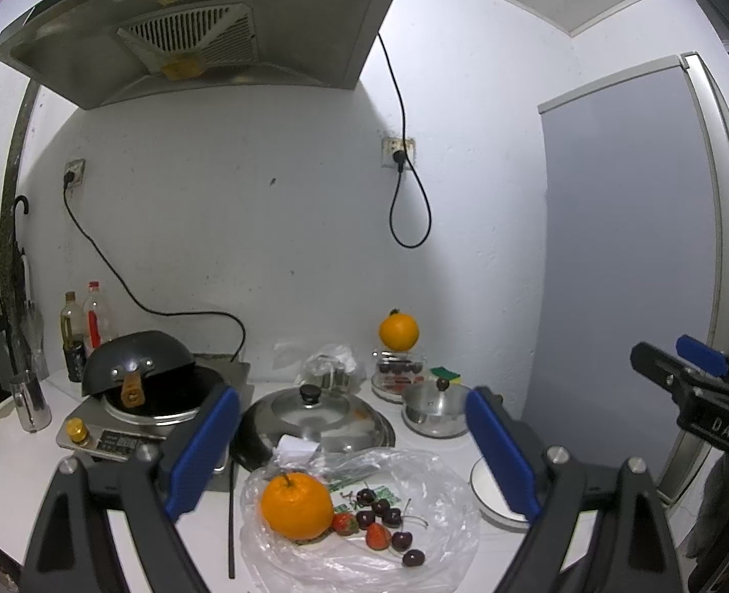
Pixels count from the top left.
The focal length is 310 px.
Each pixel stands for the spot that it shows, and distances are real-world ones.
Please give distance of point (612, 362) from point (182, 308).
Looks like 106.5 centimetres.

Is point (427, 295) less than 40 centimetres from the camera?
no

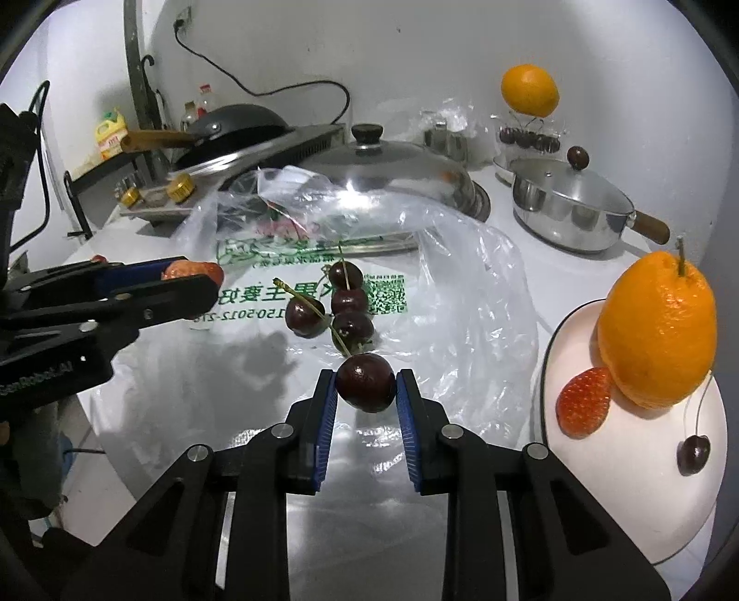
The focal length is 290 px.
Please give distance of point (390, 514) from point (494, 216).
Looks like 33.8 centimetres.

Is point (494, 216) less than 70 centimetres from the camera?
yes

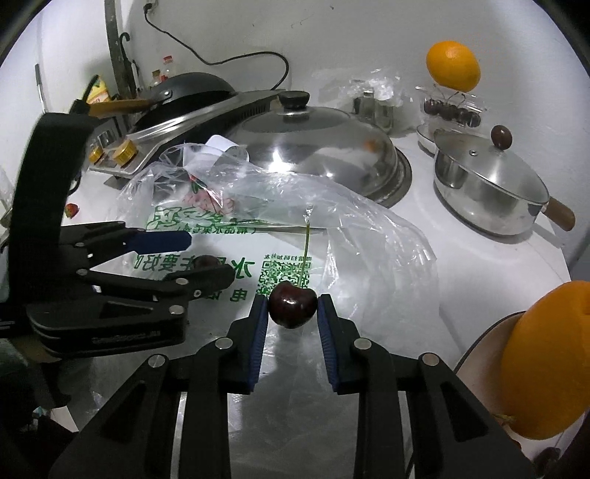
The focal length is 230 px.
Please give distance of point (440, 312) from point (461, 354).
Looks like 3.8 centimetres.

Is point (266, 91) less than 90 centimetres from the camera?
yes

